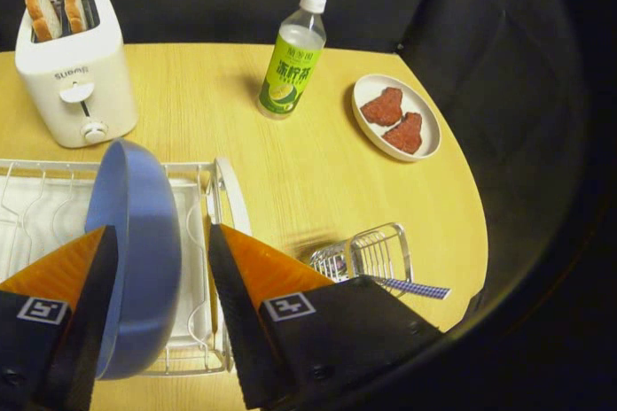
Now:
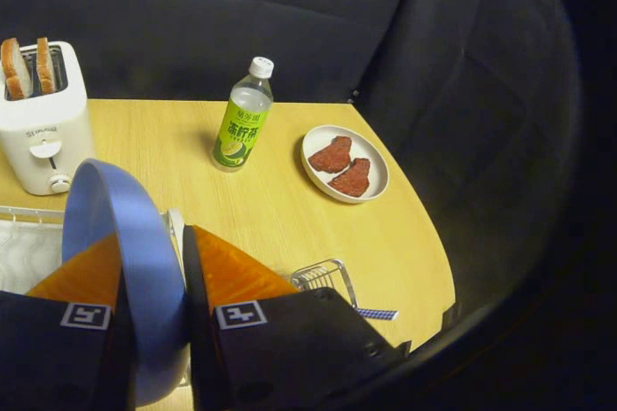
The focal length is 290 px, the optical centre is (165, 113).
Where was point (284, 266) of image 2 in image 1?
[336, 229]
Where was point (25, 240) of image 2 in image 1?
[55, 199]
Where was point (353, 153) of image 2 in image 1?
[404, 107]
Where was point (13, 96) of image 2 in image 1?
[40, 38]
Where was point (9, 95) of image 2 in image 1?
[35, 37]
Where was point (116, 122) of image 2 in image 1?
[154, 67]
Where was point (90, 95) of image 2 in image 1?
[126, 38]
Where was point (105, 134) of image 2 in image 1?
[143, 79]
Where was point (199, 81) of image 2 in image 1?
[241, 23]
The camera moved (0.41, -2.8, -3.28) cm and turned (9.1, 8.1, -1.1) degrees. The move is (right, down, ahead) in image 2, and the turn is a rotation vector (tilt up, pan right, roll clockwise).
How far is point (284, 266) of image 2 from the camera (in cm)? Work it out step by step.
Same point in image 1: (336, 229)
Lens distortion: too large to triangulate
Estimated depth ≈ 31.8 cm
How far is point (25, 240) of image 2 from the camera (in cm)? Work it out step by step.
Same point in image 1: (55, 199)
Lens distortion: too large to triangulate
Estimated depth ≈ 30.9 cm
